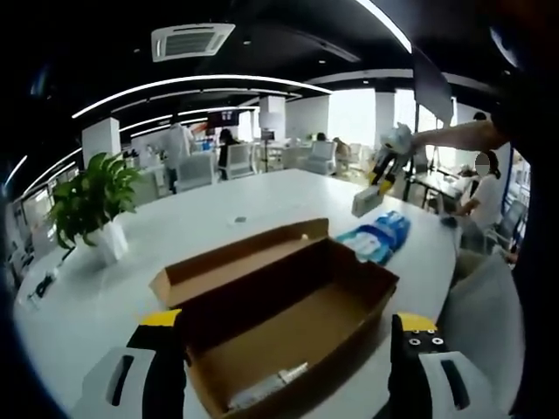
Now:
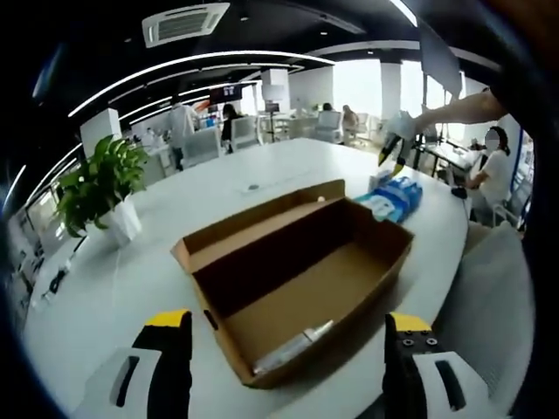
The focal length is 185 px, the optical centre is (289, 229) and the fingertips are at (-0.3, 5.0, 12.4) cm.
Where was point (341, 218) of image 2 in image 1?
[323, 258]
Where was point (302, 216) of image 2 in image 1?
[284, 256]
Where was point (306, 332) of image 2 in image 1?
[281, 373]
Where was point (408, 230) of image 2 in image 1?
[391, 272]
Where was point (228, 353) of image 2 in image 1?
[199, 390]
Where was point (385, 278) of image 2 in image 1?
[366, 321]
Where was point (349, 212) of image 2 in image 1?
[332, 252]
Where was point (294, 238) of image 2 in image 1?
[276, 277]
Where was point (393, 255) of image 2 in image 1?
[375, 297]
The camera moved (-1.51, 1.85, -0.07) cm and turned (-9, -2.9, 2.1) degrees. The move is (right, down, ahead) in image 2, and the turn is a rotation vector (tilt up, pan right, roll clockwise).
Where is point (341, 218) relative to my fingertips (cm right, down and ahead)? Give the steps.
In image 1: (323, 258)
Lens distortion: small
With the camera's turn undone = (323, 258) rotated by (9, 2.9, -2.1) degrees = (333, 227)
Disparity in y = 227 - 218 = 9 px, too small to triangulate
Depth ≈ 34.7 cm
Right of the camera ≈ 10.0 cm
Down from the camera ≈ -2.1 cm
From the fingertips = (right, down, depth) - fingertips = (10.0, -2.1, 34.7) - (-0.3, 5.0, 12.4) = (10.3, -7.1, 22.3) cm
Would closing now pinch that exact spot? no
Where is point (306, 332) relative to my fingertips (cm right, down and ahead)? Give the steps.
In image 1: (281, 373)
Lens distortion: too large to triangulate
Depth ≈ 20.2 cm
Right of the camera ≈ 2.2 cm
Down from the camera ≈ 12.7 cm
From the fingertips = (right, down, depth) - fingertips = (2.2, 12.7, 20.2) - (-0.3, 5.0, 12.4) = (2.5, 7.7, 7.8) cm
Would closing now pinch that exact spot? no
